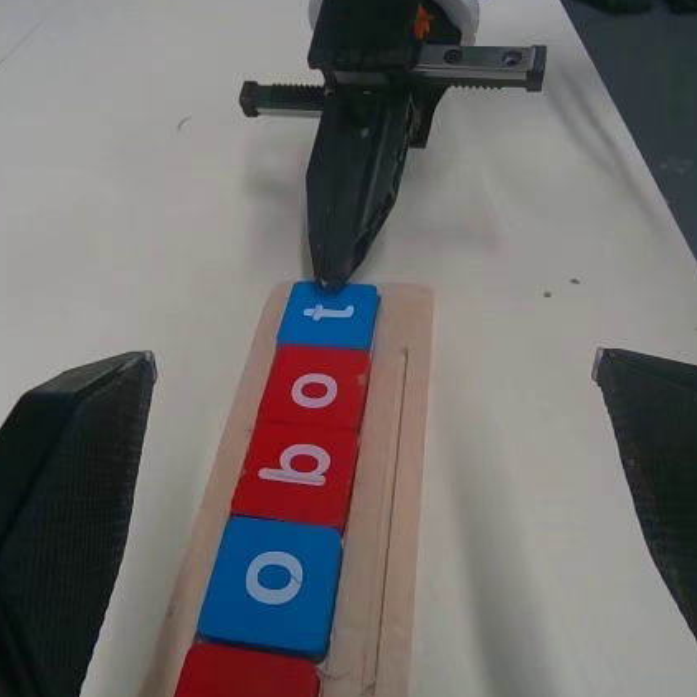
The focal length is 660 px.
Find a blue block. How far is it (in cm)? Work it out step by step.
Position in the image: (275, 582)
Endpoints: (261, 646), (285, 523)
Size in the image = √((285 − 261)² + (646 − 523)²) = 125 px
Real size ≈ 3.0 cm
Depth = focal length × real size ÷ size in the image = 660 × 3.0 ÷ 125 = 15.8 cm
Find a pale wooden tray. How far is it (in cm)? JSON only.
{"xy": [365, 666], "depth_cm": 14.7}
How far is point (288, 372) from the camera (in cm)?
20.7
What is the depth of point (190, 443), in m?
0.20
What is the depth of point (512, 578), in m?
0.16
